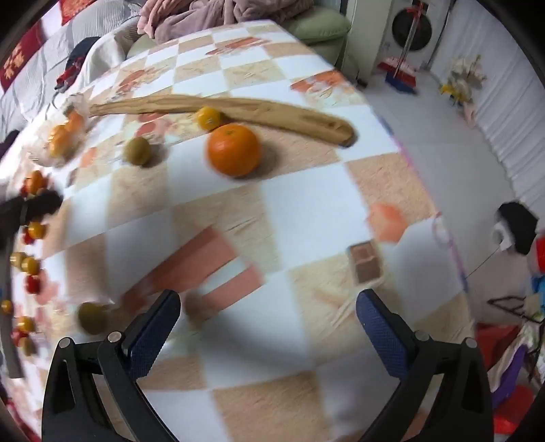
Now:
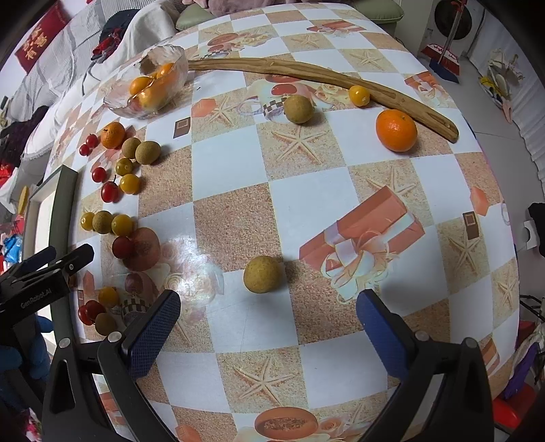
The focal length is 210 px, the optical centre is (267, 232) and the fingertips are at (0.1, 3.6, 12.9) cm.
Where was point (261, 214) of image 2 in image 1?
[98, 263]
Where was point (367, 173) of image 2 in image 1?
[192, 212]
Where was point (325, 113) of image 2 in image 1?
[170, 148]
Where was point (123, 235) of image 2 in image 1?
[32, 274]
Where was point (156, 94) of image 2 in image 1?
[59, 145]
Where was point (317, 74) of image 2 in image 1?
[177, 104]
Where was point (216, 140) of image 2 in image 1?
[85, 191]
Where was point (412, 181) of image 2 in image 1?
[253, 212]
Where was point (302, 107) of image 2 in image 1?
[133, 151]
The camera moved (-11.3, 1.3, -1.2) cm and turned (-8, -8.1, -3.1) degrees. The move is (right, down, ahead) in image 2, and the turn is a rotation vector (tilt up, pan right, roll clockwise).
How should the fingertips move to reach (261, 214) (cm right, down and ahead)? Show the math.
Match in image 1: (98, 263)
Lens distortion: too large to triangulate
Depth by eye ≈ 15.9 cm
Right of the camera = (x - centre x) * depth / focal length = (261 - 267) * 15.9 / 210 = -0.5 cm
Down from the camera = (y - centre y) * depth / focal length = (214 - 232) * 15.9 / 210 = -1.4 cm
Offset = (right, down, depth) - fingertips = (-0.5, -1.4, 15.9) - (0.1, 3.6, 12.9) = (-0.6, -5.0, 3.0) cm
Between the fingers? no
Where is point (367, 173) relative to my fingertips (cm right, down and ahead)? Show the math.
Match in image 1: (192, 212)
Lens distortion: too large to triangulate
Depth by eye ≈ 15.3 cm
Right of the camera ≈ 8.2 cm
Down from the camera ≈ -4.8 cm
Offset = (right, down, depth) - fingertips = (8.2, -4.8, 15.3) - (0.1, 3.6, 12.9) = (8.1, -8.4, 2.4) cm
Between the fingers? no
